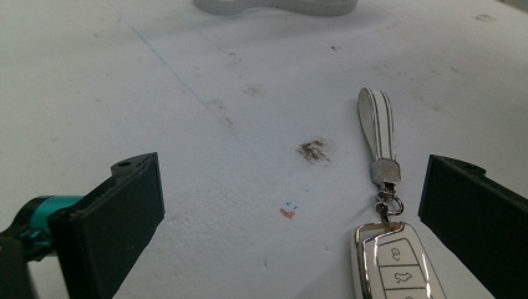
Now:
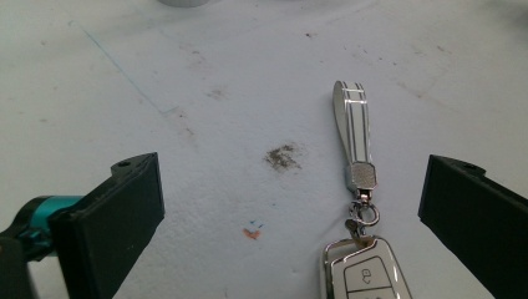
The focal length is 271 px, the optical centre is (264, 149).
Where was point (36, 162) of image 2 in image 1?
[92, 135]
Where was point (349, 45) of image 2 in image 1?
[370, 59]
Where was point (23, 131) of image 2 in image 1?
[80, 108]
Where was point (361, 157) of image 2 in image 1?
[386, 155]
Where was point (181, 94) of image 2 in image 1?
[220, 88]
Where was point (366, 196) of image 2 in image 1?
[391, 189]
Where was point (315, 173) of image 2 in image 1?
[343, 167]
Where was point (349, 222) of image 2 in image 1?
[379, 206]
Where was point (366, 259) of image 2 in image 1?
[395, 240]
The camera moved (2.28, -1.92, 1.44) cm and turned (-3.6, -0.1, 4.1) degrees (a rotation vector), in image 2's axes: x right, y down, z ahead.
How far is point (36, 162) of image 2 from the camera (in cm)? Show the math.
In image 1: (92, 135)
Lens distortion: small
Corrected for the turn = (92, 135) rotated by (3.6, 0.1, -4.1) degrees = (91, 130)
Parallax in x = 91 - 36 = 55 px
Pixels from centre = 91 - 264 = -173 px
Depth = (focal length × move right - pixels from centre × move ahead) / parallax = (271 × 2.28 - (-173) × 1.44) / 55 = (617.88 - (-249.12)) / 55 = 867 / 55 = 15.8 cm
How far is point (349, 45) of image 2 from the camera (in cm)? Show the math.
In image 1: (370, 59)
Lens distortion: small
Corrected for the turn = (370, 59) rotated by (3.6, 0.1, -4.1) degrees = (366, 32)
Parallax in x = 366 - 349 = 17 px
Pixels from centre = 366 - 264 = 102 px
Depth = (focal length × move right - pixels from centre × move ahead) / parallax = (271 × 2.28 - 102 × 1.44) / 17 = (617.88 - 146.88) / 17 = 471 / 17 = 27.7 cm
